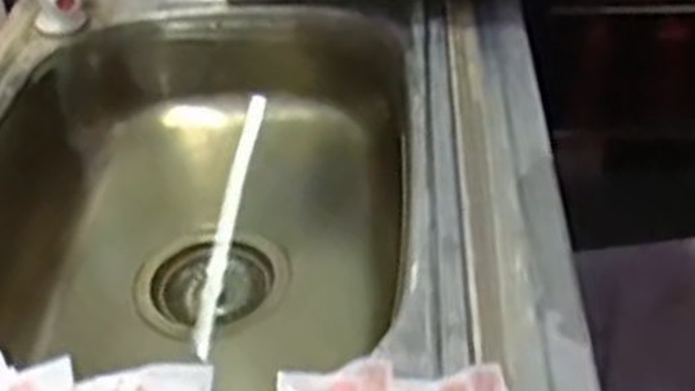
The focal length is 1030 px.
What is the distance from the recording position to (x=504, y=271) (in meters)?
0.56

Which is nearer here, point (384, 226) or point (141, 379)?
point (141, 379)

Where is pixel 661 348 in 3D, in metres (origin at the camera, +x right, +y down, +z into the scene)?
(0.395, 0.192, 1.290)

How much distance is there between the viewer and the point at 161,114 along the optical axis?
807 mm

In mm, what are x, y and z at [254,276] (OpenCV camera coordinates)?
(-66, 57, 732)

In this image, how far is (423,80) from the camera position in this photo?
0.72m

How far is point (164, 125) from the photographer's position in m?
0.79

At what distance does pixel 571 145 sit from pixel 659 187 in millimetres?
182

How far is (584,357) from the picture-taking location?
503mm

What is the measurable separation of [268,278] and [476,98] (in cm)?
19.5

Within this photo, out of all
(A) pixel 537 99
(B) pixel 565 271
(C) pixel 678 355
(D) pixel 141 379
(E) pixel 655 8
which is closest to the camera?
(D) pixel 141 379

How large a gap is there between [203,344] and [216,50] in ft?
0.86

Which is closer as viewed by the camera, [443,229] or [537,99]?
[443,229]

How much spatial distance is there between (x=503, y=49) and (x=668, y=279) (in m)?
0.61

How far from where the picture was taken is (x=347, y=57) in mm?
807

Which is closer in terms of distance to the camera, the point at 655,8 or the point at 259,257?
the point at 259,257

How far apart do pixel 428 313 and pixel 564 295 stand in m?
0.07

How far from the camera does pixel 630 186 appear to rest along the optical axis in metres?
1.77

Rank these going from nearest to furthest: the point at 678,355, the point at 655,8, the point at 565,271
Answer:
the point at 565,271
the point at 678,355
the point at 655,8

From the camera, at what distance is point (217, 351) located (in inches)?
27.62

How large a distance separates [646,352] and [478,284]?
0.81 m

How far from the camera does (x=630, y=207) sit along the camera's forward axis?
1.78 m

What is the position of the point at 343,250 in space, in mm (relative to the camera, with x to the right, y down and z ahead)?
(-3, 41, 770)
